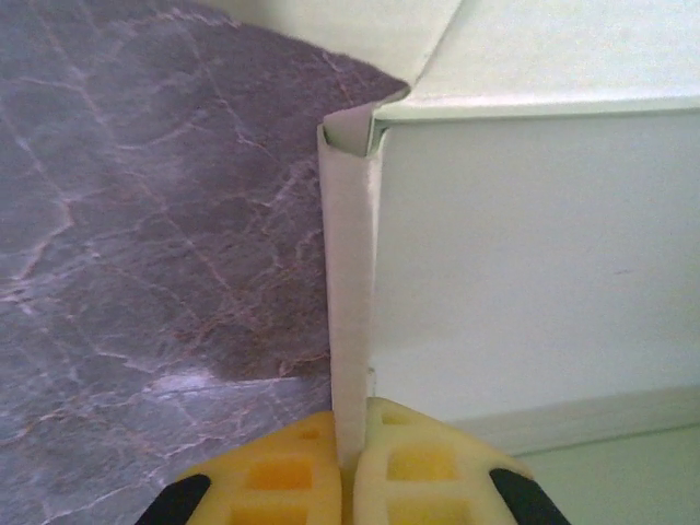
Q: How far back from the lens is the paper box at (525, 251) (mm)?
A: 111 mm.
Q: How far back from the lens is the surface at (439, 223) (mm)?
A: 103 mm.
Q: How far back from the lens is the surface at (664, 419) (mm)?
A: 146 mm.
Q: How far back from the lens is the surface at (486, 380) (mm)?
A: 124 mm.
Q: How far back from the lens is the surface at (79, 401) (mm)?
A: 98 mm.
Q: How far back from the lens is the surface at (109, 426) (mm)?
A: 102 mm.
